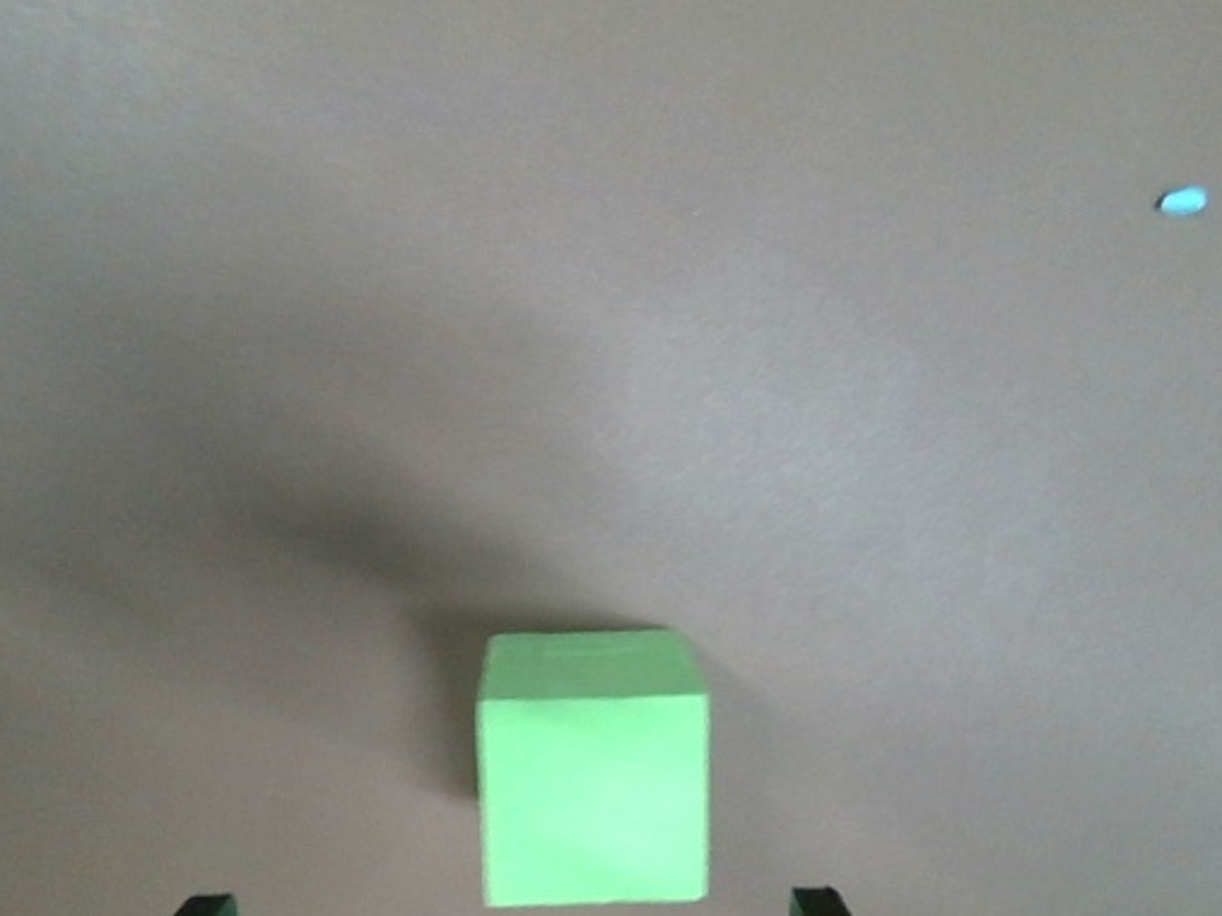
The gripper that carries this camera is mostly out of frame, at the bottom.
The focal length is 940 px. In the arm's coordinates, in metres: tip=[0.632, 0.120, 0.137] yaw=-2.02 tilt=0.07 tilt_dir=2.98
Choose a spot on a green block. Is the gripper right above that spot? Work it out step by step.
Green block: at (594, 767)
Where the gripper would land: (528, 730)
Gap right in the picture: about 0.018 m
Gap up in the picture: about -0.011 m
Picture right, in the arm's axes = (cos(yaw), sin(yaw)) = (cos(-2.02), sin(-2.02)) = (-0.434, -0.901)
Picture up, in the arm's axes = (-sin(yaw), cos(yaw)) = (0.901, -0.434)
Move = gap right * picture right + gap up * picture up = 0.018 * (-0.434, -0.901) + (-0.011) * (0.901, -0.434) = (-0.018, -0.011) m
Goal = tip + move = (0.632, 0.120) + (-0.018, -0.011) = (0.614, 0.109) m
Length of the move = sqrt((-0.018)^2 + (-0.011)^2) = 0.021 m
Lined up (within 0.02 m)? 0.021 >= 0.02, so no
